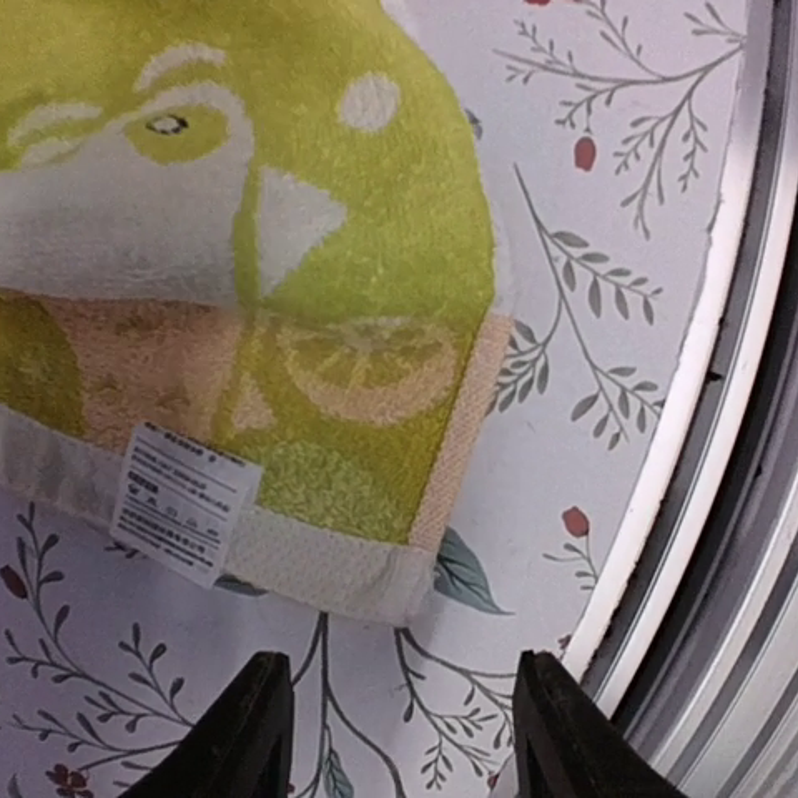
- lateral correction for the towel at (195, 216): left
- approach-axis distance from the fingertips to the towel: 37 millimeters
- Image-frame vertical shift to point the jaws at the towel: up
